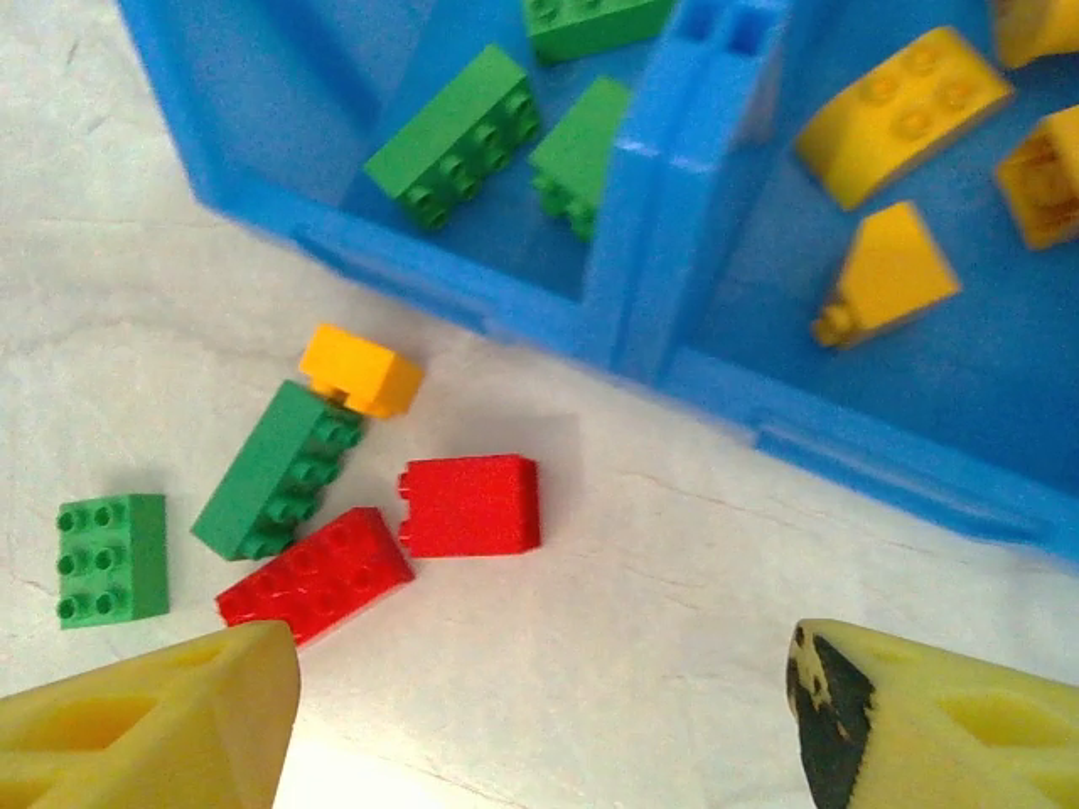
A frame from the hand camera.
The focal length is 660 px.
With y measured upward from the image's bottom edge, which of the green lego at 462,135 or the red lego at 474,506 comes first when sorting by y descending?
the green lego
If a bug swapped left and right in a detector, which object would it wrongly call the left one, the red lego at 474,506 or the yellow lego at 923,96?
the yellow lego
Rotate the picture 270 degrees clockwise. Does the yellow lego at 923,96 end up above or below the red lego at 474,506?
above
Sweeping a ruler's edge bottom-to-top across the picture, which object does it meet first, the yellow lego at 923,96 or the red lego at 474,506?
the red lego
